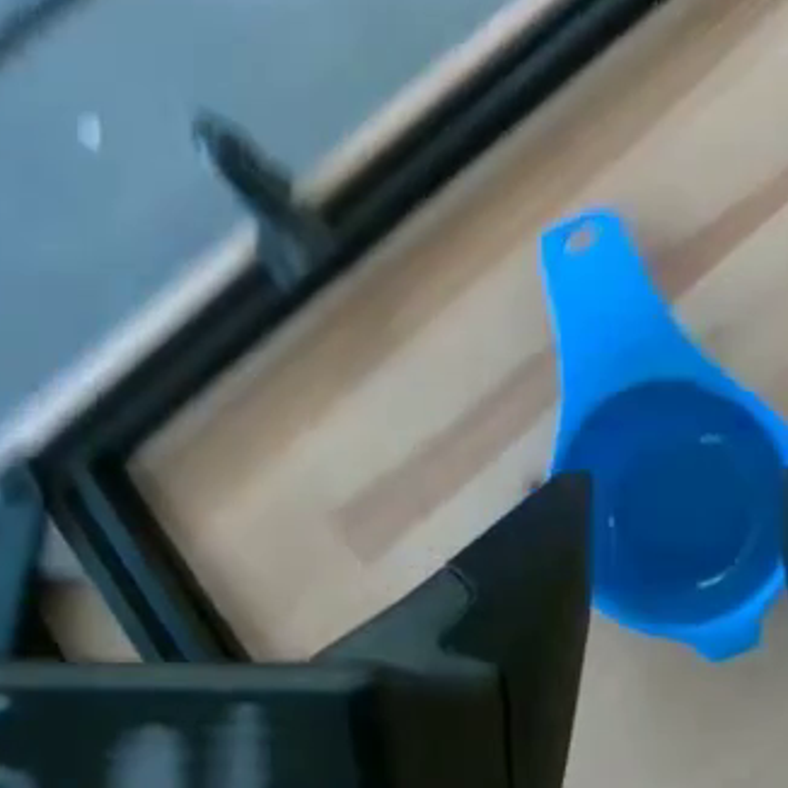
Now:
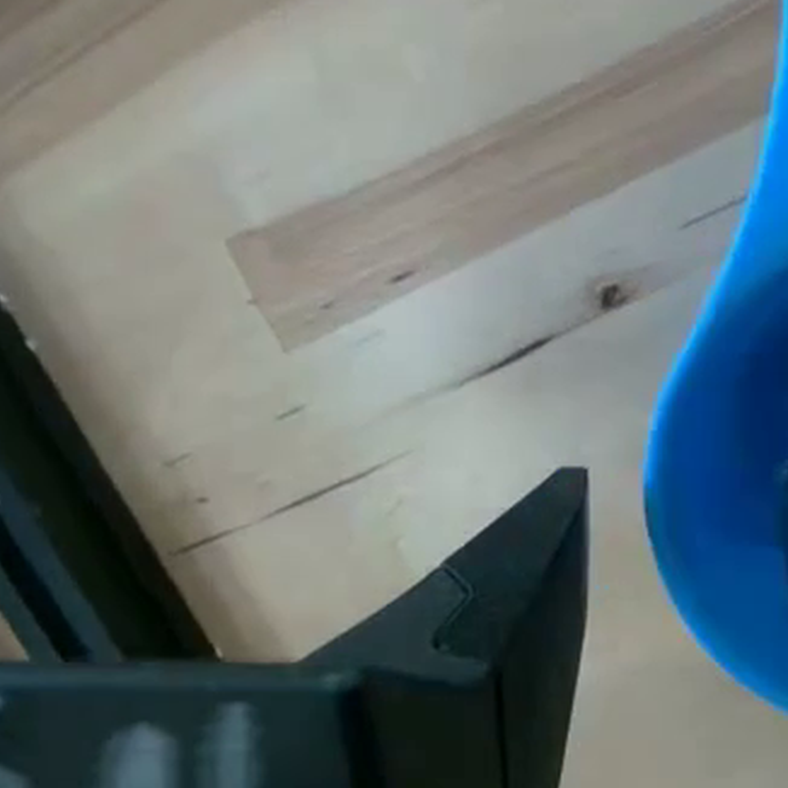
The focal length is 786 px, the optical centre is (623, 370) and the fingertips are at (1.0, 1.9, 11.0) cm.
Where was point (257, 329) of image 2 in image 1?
[349, 558]
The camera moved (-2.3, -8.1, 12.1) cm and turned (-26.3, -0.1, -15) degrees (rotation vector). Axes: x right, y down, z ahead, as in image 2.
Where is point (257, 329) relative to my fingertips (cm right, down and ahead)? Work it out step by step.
Match in image 1: (349, 558)
Lens distortion: small
With the camera's turn undone = (349, 558) rotated by (26.3, 0.1, 15) degrees = (354, 115)
Disparity in y = 115 - 329 = -214 px
Pixels from centre = 115 - 370 = -255 px
Depth = (focal length * move down - pixels from centre * move ahead) / disparity = (786 * (-8.1) - (-255) * 12.1) / (-214) = (-6366.6 - (-3085.5)) / (-214) = -3281.1 / (-214) = 15.3 cm
Right of the camera = (x - centre x) * depth / focal length = (257 - 623) * 15.3 / 786 = -7.1 cm
Down from the camera = (y - centre y) * depth / focal length = (329 - 370) * 15.3 / 786 = -0.8 cm
Offset = (right, down, depth) - fingertips = (-7.1, -0.8, 15.3) - (1.0, 1.9, 11.0) = (-8.1, -2.7, 4.3) cm
Between the fingers? no
